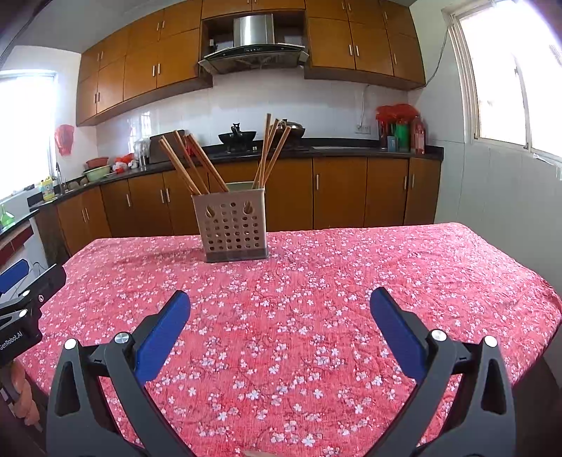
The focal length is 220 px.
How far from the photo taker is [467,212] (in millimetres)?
1204

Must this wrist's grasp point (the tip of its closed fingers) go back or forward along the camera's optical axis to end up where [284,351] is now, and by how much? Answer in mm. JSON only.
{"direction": "forward", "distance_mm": 98}

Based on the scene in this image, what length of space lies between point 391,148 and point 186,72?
6.288 ft

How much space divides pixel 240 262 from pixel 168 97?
2.208 m

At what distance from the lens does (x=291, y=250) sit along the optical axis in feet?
1.501

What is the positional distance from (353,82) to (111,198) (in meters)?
2.573

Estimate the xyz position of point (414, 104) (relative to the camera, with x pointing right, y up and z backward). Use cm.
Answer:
(138.8, 128.6, -165.7)

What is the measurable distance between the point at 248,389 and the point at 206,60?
1.925 metres

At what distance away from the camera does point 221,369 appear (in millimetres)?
201

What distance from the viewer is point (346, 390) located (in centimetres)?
17.1

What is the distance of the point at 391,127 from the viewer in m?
1.738

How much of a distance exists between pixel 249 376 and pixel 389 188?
1694 millimetres

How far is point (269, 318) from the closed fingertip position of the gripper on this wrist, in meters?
0.175

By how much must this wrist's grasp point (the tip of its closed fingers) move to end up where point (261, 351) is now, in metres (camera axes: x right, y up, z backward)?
(-0.024, -0.109, -0.098)

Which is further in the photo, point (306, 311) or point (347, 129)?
point (347, 129)

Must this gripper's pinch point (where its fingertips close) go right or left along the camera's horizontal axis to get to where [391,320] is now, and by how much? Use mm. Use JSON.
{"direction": "right", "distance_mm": 50}

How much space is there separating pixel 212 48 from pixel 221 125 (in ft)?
2.839

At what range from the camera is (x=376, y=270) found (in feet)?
1.220

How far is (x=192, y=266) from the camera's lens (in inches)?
16.04

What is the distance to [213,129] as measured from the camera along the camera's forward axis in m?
1.890

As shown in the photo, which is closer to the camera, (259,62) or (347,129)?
(259,62)

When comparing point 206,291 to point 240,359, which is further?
point 206,291

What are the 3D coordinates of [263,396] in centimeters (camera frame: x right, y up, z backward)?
(-1.8, -17.0, -17.1)

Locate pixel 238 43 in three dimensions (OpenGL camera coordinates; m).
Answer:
(-0.360, 1.564, -1.315)

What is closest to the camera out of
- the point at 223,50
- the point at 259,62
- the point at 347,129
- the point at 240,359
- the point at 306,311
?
the point at 240,359

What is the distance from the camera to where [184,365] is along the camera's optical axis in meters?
0.201

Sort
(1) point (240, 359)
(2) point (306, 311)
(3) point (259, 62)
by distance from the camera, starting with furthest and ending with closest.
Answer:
(3) point (259, 62)
(2) point (306, 311)
(1) point (240, 359)
